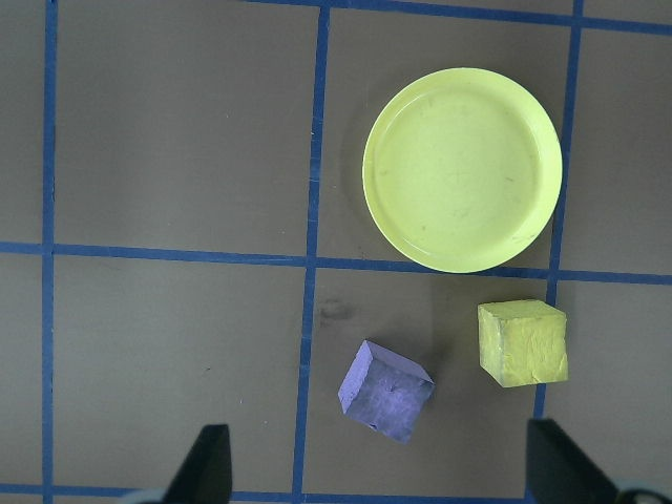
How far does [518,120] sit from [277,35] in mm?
236

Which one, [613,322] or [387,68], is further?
[613,322]

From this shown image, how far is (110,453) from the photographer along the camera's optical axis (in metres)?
0.476

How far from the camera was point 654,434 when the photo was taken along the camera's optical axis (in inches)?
19.78

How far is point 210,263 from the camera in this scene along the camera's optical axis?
0.460 m

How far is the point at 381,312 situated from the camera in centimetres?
47.4

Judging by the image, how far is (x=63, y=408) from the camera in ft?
1.537

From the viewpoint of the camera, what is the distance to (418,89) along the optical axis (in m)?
0.444

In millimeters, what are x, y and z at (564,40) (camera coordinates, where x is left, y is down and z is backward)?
(-211, -199, -455)

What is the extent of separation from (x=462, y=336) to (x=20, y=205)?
0.436m

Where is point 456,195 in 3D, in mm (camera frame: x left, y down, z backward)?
(-111, -53, -463)

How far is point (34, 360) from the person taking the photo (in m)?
0.461

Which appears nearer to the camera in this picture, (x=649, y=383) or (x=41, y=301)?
(x=41, y=301)

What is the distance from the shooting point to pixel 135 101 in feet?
1.448

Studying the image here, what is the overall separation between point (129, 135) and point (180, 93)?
6.0 cm

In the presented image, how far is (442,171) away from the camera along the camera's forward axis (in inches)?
18.12

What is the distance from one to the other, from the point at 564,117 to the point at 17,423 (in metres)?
0.604

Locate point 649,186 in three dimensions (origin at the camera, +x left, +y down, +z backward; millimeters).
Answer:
(-303, -64, -474)

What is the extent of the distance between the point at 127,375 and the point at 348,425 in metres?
0.220

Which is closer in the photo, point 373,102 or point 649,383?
point 373,102

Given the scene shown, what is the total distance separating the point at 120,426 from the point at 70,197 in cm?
22.5
